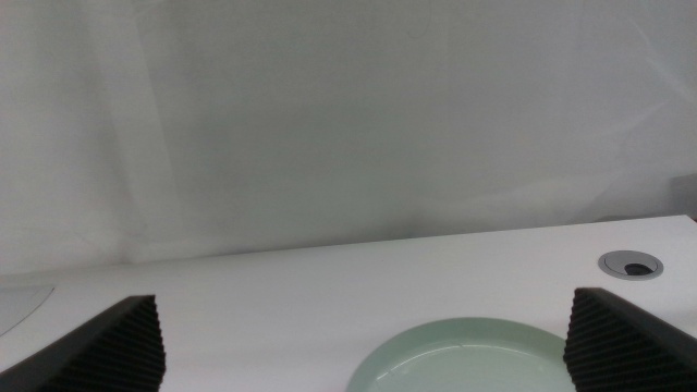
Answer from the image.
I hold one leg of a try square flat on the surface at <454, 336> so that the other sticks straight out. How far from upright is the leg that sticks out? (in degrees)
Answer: 42
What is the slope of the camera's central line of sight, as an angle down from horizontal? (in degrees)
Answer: 20
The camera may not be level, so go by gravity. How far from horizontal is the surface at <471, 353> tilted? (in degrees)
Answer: 2
